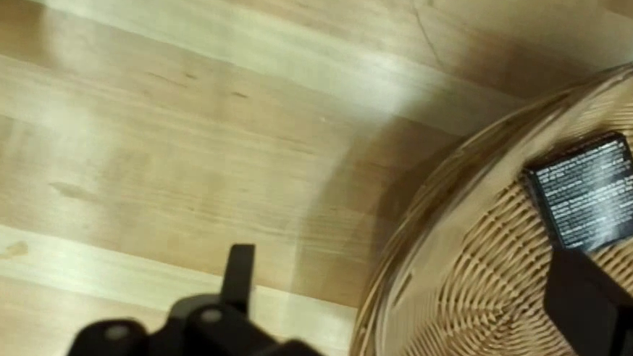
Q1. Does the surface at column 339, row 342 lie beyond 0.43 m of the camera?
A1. Nope

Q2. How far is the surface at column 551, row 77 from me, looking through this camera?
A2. 0.276 m

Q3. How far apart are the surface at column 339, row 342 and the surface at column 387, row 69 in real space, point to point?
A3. 0.149 m

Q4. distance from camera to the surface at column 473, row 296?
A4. 0.267 m

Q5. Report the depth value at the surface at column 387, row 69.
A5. 0.262 m

